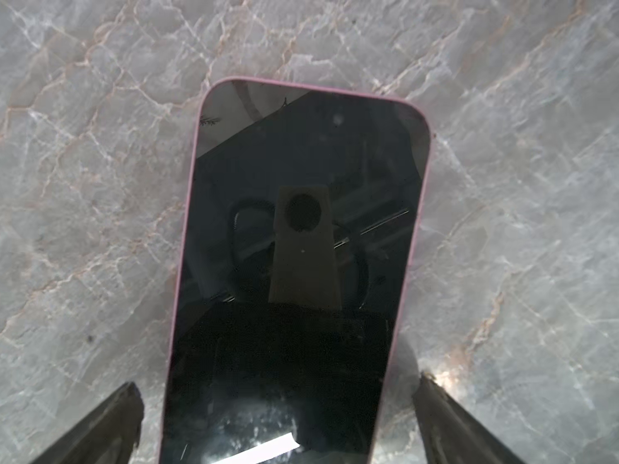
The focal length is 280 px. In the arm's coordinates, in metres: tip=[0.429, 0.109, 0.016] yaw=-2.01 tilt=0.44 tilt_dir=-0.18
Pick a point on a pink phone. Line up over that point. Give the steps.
Pink phone: at (305, 192)
Spot straight below the gripper: (273, 398)
Error right in the image ≈ 0.011 m
Error up in the image ≈ 0.064 m
Image right, in the arm's axes = (cos(yaw), sin(yaw)) = (cos(-2.01), sin(-2.01)) = (-0.425, -0.905)
Image up, in the arm's axes = (-sin(yaw), cos(yaw)) = (0.905, -0.425)
Move = error right × image right + error up × image up = 0.011 × (-0.425, -0.905) + 0.064 × (0.905, -0.425) = (0.053, -0.037) m
Goal = tip + move = (0.429, 0.109) + (0.053, -0.037) = (0.482, 0.072) m
Length of the move = √(0.053² + (-0.037)²) = 0.065 m
Lined up to begin with (within 0.02 m)? 0.065 ≥ 0.02, so no
